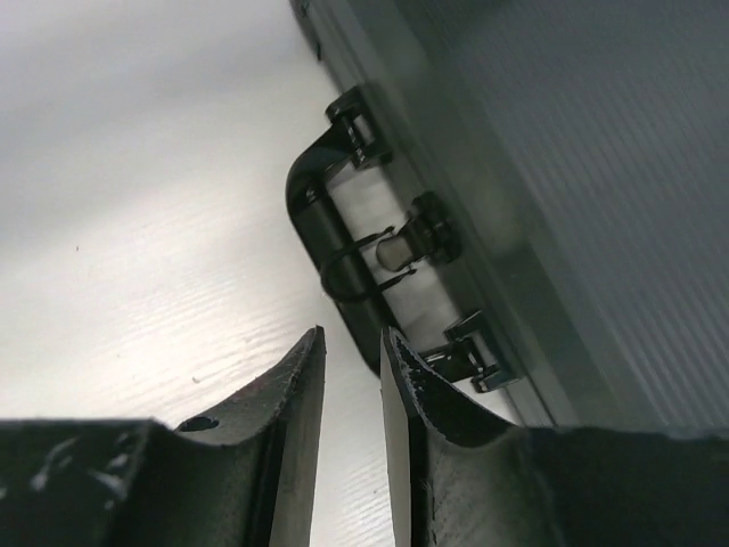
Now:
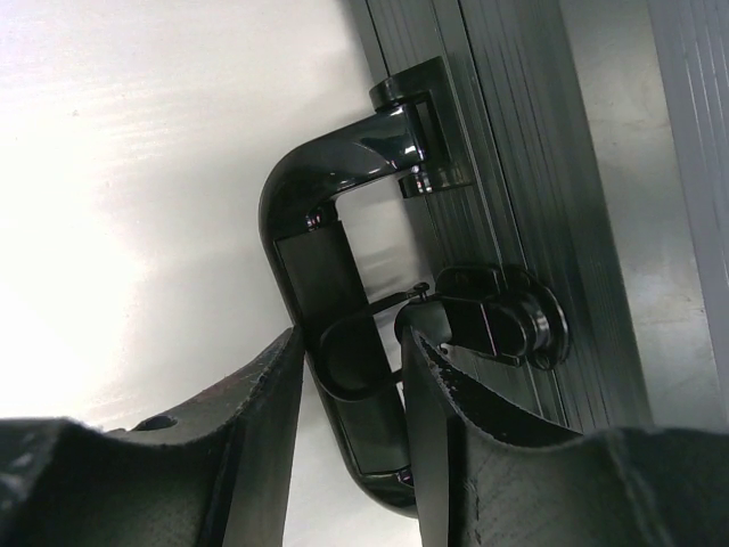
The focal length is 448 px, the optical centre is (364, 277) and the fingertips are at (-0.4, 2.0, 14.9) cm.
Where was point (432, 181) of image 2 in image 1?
[366, 155]
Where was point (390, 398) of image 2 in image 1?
[377, 301]
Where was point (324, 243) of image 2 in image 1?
[320, 211]
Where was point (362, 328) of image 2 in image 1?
[351, 258]
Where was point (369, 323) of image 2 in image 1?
[356, 253]
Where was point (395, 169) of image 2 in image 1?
[348, 153]
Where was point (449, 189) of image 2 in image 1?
[379, 158]
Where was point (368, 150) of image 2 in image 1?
[331, 147]
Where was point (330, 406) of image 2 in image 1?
[337, 306]
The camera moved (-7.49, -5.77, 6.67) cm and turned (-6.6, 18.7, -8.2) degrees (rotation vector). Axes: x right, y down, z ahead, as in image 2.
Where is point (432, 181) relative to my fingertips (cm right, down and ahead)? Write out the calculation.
Match in image 1: (366, 155)
Lens distortion: small
Corrected for the turn = (366, 155) rotated by (6.6, -18.7, 8.2) degrees = (235, 80)
Disparity in x = 235 - 432 = -197 px
Pixels from centre = 235 - 364 = -129 px
Depth = (focal length · move right - pixels from centre · move ahead) / disparity = (448 · (-7.49) - (-129) · 6.67) / (-197) = (-3355.52 - (-860.43)) / (-197) = -2495.09 / (-197) = 12.7 cm
Right of the camera = (x - centre x) · depth / focal length = (432 - 364) · 12.7 / 448 = 1.9 cm
Down from the camera = (y - centre y) · depth / focal length = (181 - 277) · 12.7 / 448 = -2.7 cm
Offset = (right, down, depth) - fingertips = (1.9, -2.7, 12.7) - (-0.4, 2.0, 14.9) = (2.3, -4.7, -2.2) cm
Between the fingers? no
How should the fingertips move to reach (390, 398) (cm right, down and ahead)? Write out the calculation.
Match in image 1: (377, 301)
Lens distortion: small
Corrected for the turn = (377, 301) rotated by (6.6, -18.7, 8.2) degrees = (227, 240)
Disparity in x = 227 - 390 = -163 px
Pixels from centre = 227 - 364 = -137 px
Depth = (focal length · move right - pixels from centre · move ahead) / disparity = (448 · (-7.49) - (-137) · 6.67) / (-163) = (-3355.52 - (-913.79)) / (-163) = -2441.73 / (-163) = 15.0 cm
Right of the camera = (x - centre x) · depth / focal length = (390 - 364) · 15.0 / 448 = 0.9 cm
Down from the camera = (y - centre y) · depth / focal length = (398 - 277) · 15.0 / 448 = 4.1 cm
Offset = (right, down, depth) - fingertips = (0.9, 4.1, 15.0) - (-0.4, 2.0, 14.9) = (1.3, 2.1, 0.1) cm
Between the fingers? maybe
